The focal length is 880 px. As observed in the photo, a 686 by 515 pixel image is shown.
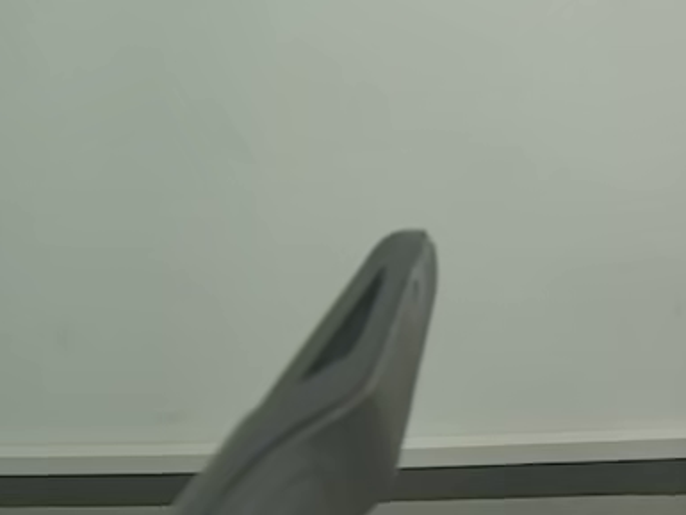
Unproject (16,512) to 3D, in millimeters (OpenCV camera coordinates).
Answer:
(-313, 254, 1005)

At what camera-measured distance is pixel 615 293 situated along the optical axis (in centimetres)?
71.2

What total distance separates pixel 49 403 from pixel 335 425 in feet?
2.971

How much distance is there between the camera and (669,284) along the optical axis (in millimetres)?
694

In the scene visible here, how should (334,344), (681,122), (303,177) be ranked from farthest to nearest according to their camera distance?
1. (303,177)
2. (681,122)
3. (334,344)

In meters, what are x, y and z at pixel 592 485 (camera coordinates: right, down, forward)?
(0.229, 0.220, 0.804)

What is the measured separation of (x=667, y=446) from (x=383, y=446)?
743 millimetres

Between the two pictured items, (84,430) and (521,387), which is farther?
(84,430)

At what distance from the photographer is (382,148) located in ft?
2.355

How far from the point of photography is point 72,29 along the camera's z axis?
0.753 metres

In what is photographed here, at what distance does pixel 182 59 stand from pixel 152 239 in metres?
0.166

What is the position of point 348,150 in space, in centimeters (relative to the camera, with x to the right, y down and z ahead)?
(0.4, -8.6, 72.7)

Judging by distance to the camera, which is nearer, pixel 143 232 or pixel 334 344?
pixel 334 344

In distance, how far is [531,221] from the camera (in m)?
0.707

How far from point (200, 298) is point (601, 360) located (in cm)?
35.7

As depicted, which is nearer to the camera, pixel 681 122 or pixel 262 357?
pixel 681 122

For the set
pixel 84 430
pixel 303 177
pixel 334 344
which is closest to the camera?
pixel 334 344

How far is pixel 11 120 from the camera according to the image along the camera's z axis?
2.647ft

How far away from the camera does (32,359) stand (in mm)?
918

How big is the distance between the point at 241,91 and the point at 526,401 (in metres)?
0.362

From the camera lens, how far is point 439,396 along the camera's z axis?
31.99 inches

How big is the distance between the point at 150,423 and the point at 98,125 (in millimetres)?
297

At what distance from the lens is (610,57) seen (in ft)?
2.052
